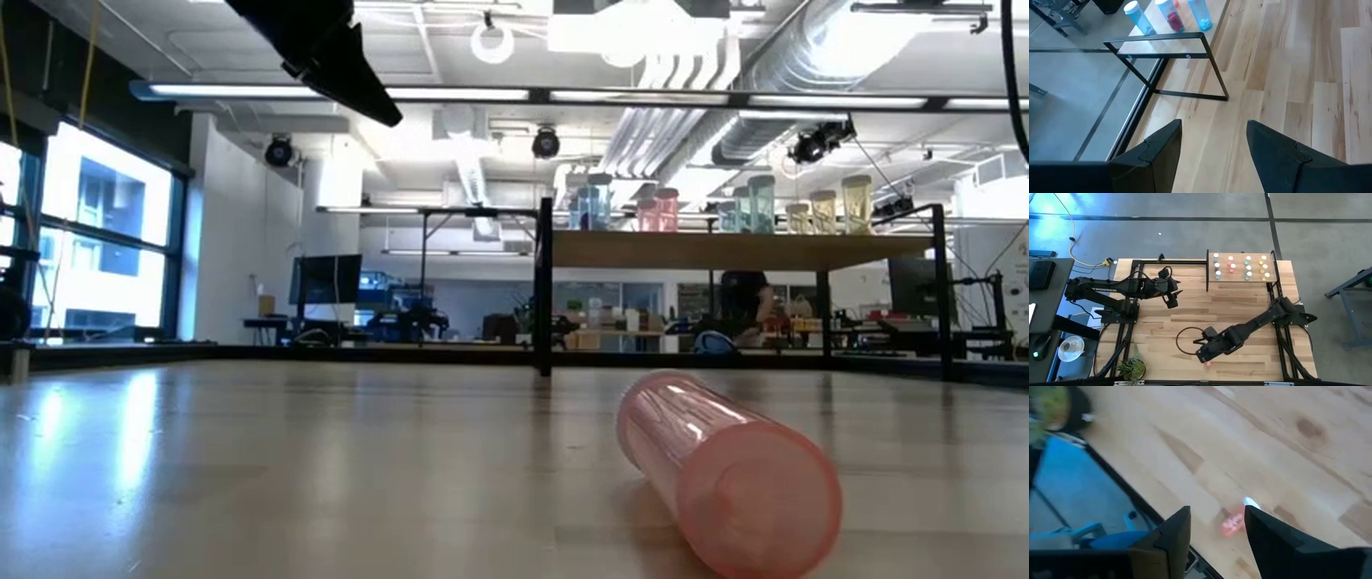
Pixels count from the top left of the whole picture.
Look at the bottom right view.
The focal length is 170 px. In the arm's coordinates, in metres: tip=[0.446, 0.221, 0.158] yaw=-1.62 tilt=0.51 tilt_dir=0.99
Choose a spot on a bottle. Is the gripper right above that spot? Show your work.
Bottle: at (1232, 523)
Where the gripper would land: (1259, 485)
Offset right in the picture ≈ -0.035 m
Offset up in the picture ≈ -0.058 m
Picture right, in the arm's axes = (cos(yaw), sin(yaw)) = (cos(-1.62), sin(-1.62)) = (-0.049, -0.999)
Picture up, in the arm's axes = (-sin(yaw), cos(yaw)) = (0.999, -0.049)
Move = offset right × picture right + offset up × picture up = -0.035 × (-0.049, -0.999) + (-0.058) × (0.999, -0.049) = (-0.056, 0.038) m
Goal = tip + move = (0.446, 0.221) + (-0.056, 0.038) = (0.390, 0.259) m
Length of the move = √((-0.056)² + 0.038²) = 0.068 m
Lined up (within 0.02 m)? 0.068 ≥ 0.02, so no
